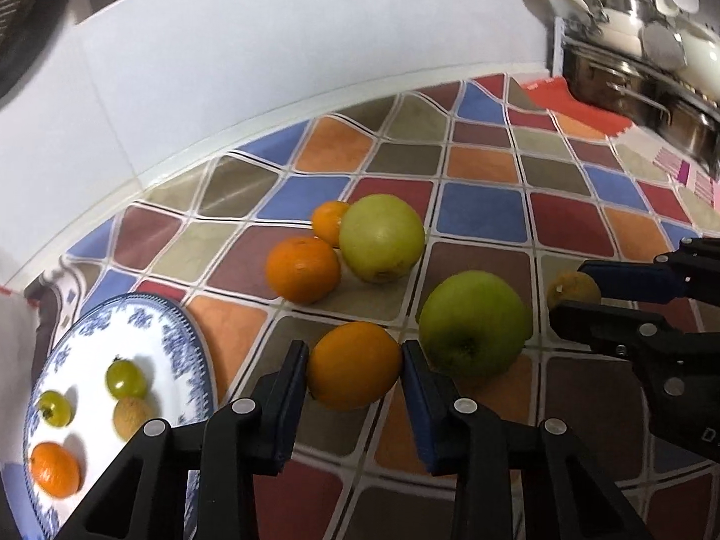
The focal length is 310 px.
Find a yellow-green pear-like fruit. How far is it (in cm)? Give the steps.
Location: (381, 237)
Endpoints: (382, 194), (382, 282)
Apparent size = 282 − 194 = 88 px
Physical size ≈ 4.9 cm
Distance = focal length × physical size ÷ apparent size = 310 × 4.9 ÷ 88 = 17.3 cm
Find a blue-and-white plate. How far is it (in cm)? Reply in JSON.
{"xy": [193, 341], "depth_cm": 15.9}
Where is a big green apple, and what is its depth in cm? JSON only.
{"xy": [475, 323], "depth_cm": 11.2}
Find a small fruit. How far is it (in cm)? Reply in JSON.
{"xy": [573, 288], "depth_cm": 11.1}
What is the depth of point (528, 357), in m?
0.136
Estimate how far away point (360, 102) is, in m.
0.309
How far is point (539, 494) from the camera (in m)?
0.049
